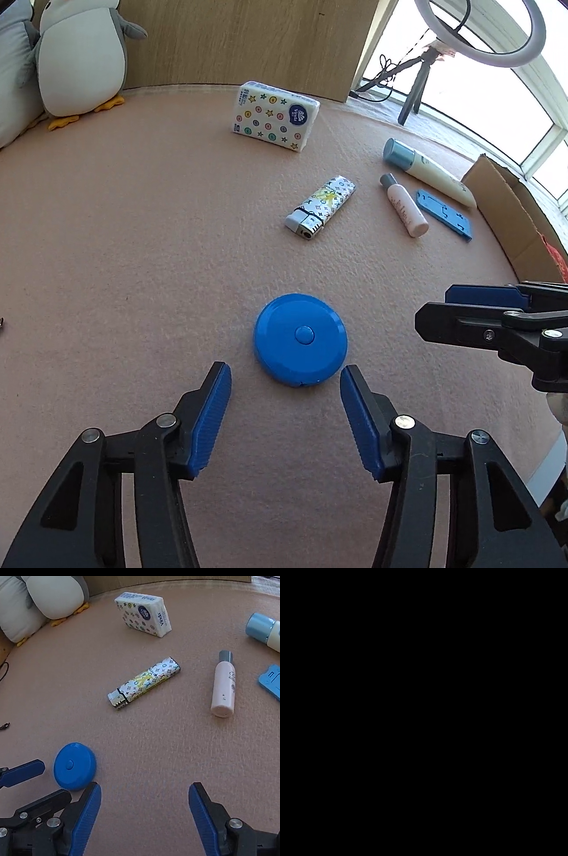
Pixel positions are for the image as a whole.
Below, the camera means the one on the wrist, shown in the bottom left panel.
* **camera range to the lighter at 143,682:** 19 cm.
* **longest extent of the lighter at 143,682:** 8 cm.
